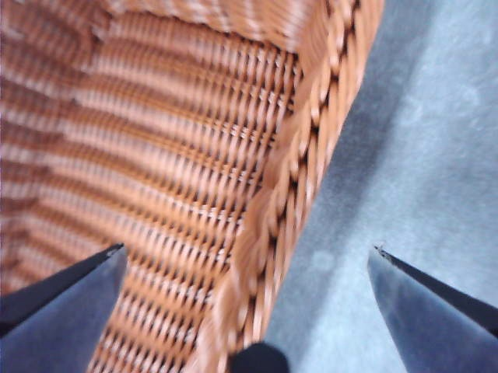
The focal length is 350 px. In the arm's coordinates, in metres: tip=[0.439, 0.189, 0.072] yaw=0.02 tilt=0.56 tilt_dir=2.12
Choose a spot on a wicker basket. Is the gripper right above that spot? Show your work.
Wicker basket: pixel (172, 126)
Going straight down, the gripper lands at: (254, 253)
Offset right in the picture ≈ -0.066 m
Offset up in the picture ≈ 0.067 m
Picture right, in the arm's axes = (cos(yaw), sin(yaw)) = (cos(0.02), sin(0.02)) = (1.000, 0.020)
Picture up, in the arm's axes = (-sin(yaw), cos(yaw)) = (-0.020, 1.000)
Move = offset right * picture right + offset up * picture up = -0.066 * (1.000, 0.020) + 0.067 * (-0.020, 1.000) = (-0.067, 0.066) m
Target = tip + move = (0.439, 0.189) + (-0.067, 0.066) = (0.372, 0.255) m
Length of the move = sqrt((-0.067)^2 + 0.066^2) = 0.094 m
Lined up (within 0.02 m)? 0.094 >= 0.02, so no
